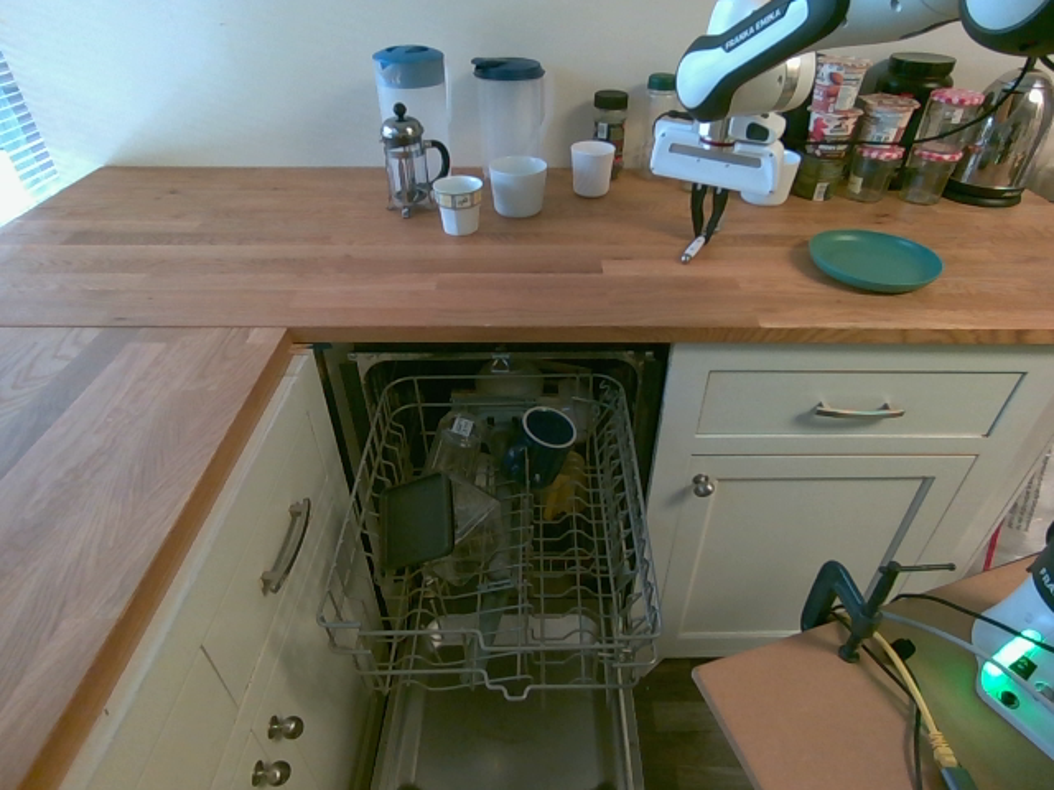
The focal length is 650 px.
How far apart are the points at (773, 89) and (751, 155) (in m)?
0.152
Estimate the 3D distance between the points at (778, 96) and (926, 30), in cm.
20.2
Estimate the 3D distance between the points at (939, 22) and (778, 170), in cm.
33.3
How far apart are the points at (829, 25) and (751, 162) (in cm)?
31.9
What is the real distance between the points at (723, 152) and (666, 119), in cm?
10.4
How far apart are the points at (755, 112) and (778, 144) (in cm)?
12.1
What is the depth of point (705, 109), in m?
0.804
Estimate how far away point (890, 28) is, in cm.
62.9
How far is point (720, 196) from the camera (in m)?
1.015
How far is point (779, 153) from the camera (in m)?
0.931
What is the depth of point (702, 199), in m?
1.032
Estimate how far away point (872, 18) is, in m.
0.625
